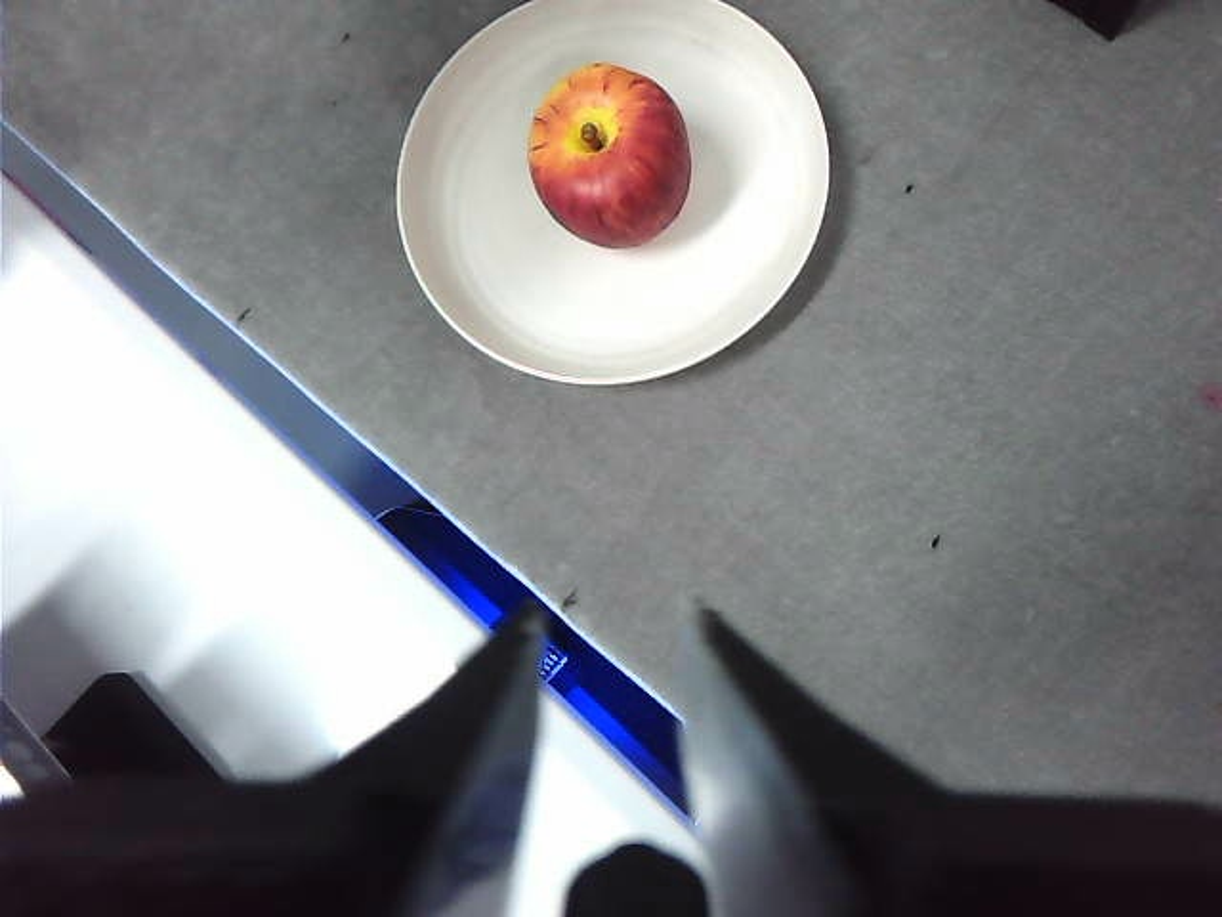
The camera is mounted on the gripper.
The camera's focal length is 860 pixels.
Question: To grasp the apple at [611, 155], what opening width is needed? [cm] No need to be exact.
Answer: roughly 7cm

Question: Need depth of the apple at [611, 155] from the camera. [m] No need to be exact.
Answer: 0.36m from the camera.

